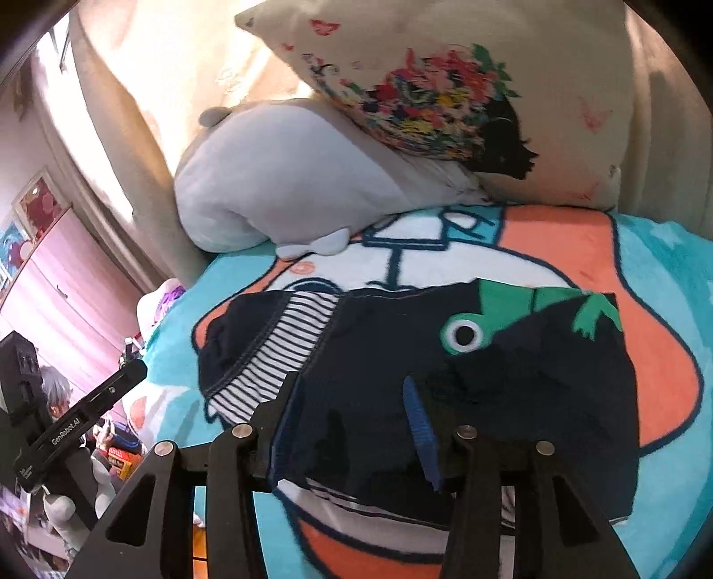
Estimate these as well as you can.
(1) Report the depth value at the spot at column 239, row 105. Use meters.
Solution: 0.285 m
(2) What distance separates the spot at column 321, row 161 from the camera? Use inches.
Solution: 10.0 in
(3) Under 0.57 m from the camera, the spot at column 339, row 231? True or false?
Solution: true
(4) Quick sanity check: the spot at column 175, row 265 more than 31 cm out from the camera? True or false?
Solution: true
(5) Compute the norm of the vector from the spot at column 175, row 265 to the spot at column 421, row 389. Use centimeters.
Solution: 50.9 cm
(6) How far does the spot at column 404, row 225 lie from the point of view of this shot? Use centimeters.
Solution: 29.2 cm
